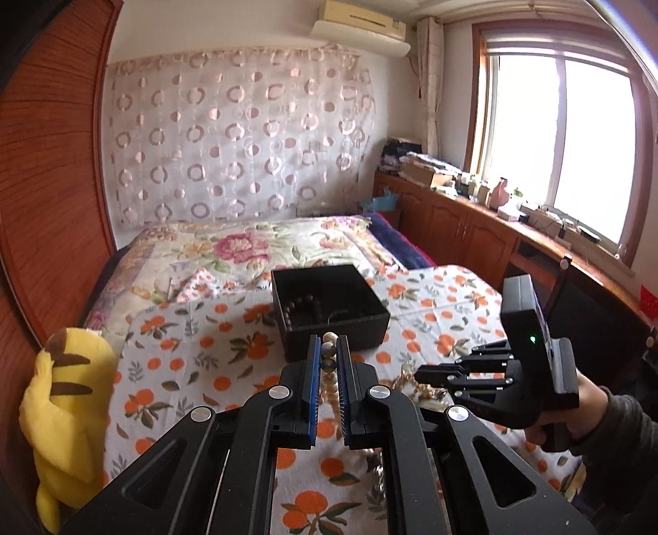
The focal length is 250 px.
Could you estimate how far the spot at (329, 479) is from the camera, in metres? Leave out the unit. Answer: 0.18
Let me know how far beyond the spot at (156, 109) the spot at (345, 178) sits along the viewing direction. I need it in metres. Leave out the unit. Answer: 0.89
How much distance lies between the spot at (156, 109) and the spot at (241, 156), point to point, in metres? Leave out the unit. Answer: 0.86
